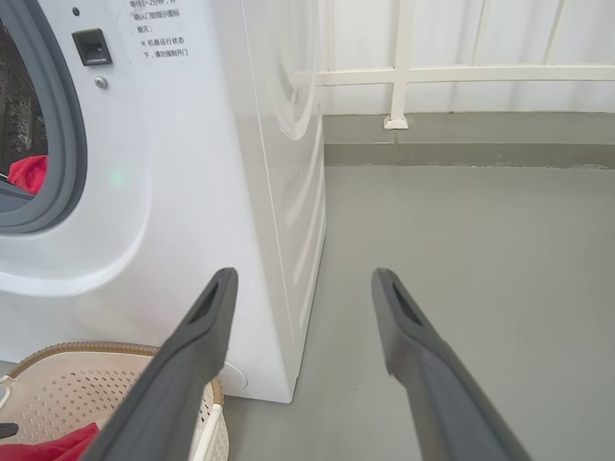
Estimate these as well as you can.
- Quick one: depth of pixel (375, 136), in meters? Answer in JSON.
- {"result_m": 1.086}
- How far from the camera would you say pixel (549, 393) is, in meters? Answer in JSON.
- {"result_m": 0.479}
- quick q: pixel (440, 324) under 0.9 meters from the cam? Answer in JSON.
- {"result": true}
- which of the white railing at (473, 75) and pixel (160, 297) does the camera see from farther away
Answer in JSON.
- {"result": "white railing at (473, 75)"}
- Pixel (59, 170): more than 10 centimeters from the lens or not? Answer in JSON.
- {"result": true}
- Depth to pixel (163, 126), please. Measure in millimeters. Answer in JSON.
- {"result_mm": 232}
